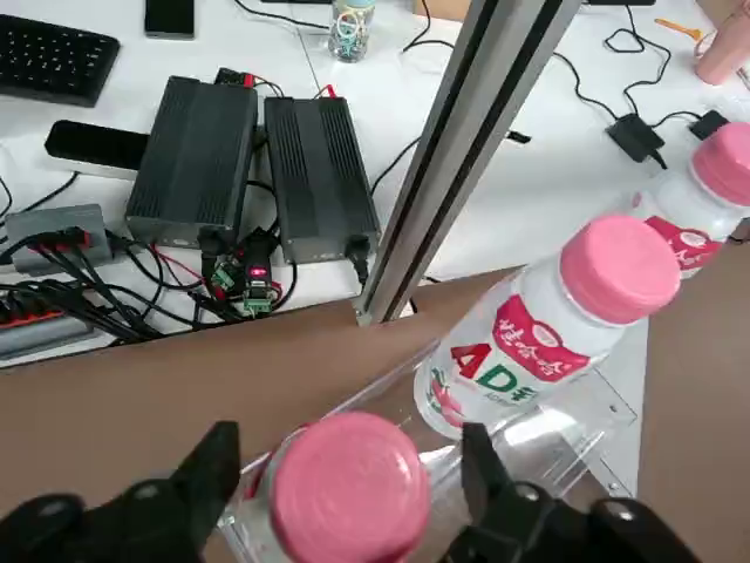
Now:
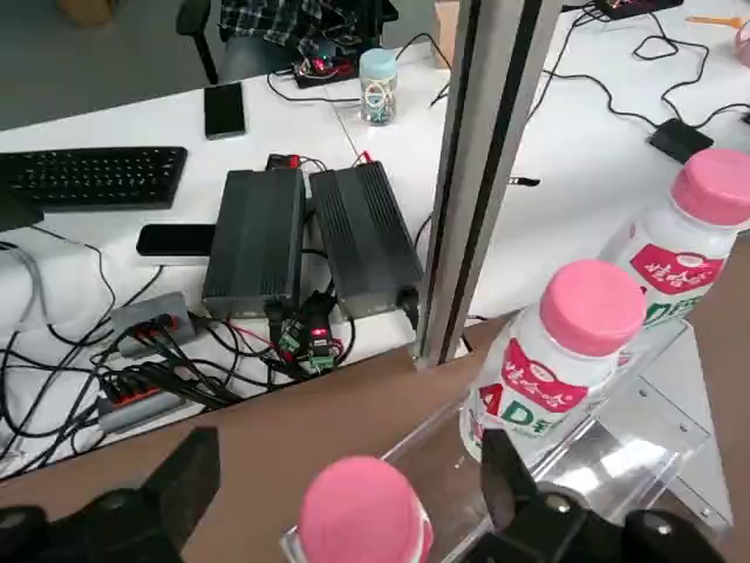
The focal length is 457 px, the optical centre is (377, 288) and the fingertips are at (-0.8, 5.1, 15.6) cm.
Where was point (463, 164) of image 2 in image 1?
[464, 109]
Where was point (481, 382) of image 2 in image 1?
[454, 342]
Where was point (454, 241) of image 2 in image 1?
[433, 188]
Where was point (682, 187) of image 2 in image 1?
[705, 158]
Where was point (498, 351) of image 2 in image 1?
[487, 309]
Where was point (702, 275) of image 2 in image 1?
[698, 256]
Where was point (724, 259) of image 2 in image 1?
[721, 244]
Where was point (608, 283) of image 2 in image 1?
[646, 243]
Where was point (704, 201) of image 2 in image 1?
[729, 174]
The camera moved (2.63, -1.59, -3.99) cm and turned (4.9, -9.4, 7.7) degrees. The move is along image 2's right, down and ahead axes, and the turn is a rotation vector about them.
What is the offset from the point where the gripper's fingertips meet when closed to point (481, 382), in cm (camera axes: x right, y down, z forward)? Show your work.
Same point in image 1: (454, 342)
Lens distortion: small
With the camera's turn undone = (454, 342) rotated by (-4.9, 9.4, -7.7) degrees = (545, 369)
Shift in x = 545 - 481 = 64 px
Pixels from centre = 545 - 377 = 168 px
Depth = (focal length * move right - pixels from centre * move ahead) / shift = (457 * 2.63 - 168 * (-3.99)) / 64 = (1201.91 - (-670.32)) / 64 = 1872.23 / 64 = 29.3 cm
Right of the camera = (x - centre x) * depth / focal length = (481 - 377) * 29.3 / 457 = 6.7 cm
Down from the camera = (y - centre y) * depth / focal length = (382 - 288) * 29.3 / 457 = 6.0 cm
From the fingertips = (right, down, depth) - fingertips = (6.7, 6.0, 29.3) - (-0.8, 5.1, 15.6) = (7.5, 0.9, 13.7) cm
Is that point where the fingertips would close? no
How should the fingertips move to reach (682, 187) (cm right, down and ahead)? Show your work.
Same point in image 1: (705, 158)
Lens distortion: small
With the camera's turn undone = (705, 158) rotated by (-4.9, 9.4, -7.7) degrees = (802, 131)
Shift in x = 802 - 682 = 120 px
Pixels from centre = 802 - 377 = 425 px
Depth = (focal length * move right - pixels from centre * move ahead) / shift = (457 * 2.63 - 425 * (-3.99)) / 120 = (1201.91 - (-1695.75)) / 120 = 2897.66 / 120 = 24.1 cm
Right of the camera ≈ 16.3 cm
Down from the camera ≈ -5.4 cm
From the fingertips = (right, down, depth) - fingertips = (16.3, -5.4, 24.1) - (-0.8, 5.1, 15.6) = (17.1, -10.5, 8.5) cm
Is that point where the fingertips would close? no
